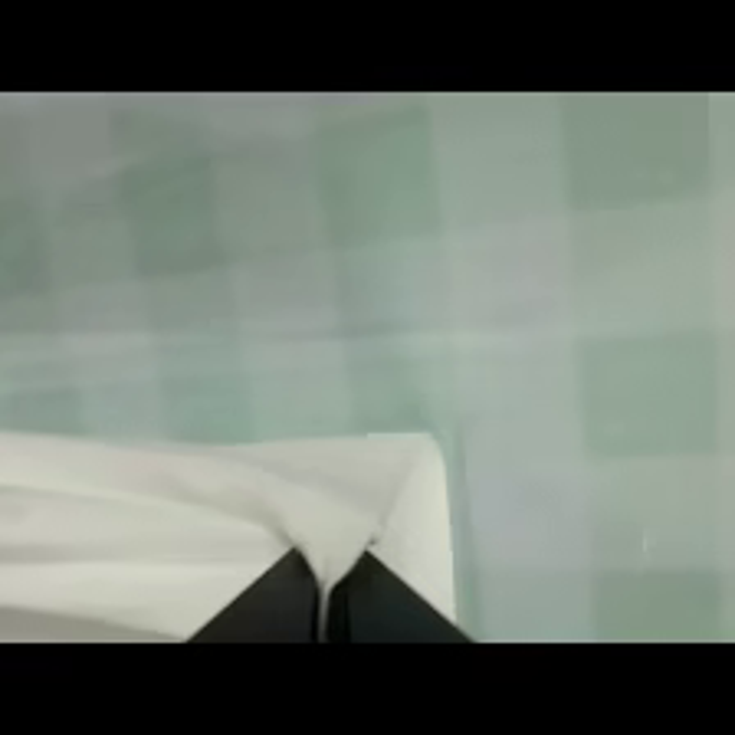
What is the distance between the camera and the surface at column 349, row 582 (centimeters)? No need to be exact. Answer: 16 cm
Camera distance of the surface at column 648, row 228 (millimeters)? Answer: 250 mm
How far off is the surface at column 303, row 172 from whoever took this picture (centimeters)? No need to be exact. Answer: 28 cm
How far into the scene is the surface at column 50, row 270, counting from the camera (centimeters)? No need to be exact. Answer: 32 cm
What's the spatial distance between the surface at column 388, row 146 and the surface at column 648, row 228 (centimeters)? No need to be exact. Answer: 9 cm
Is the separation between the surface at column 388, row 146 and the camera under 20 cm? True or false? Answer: false
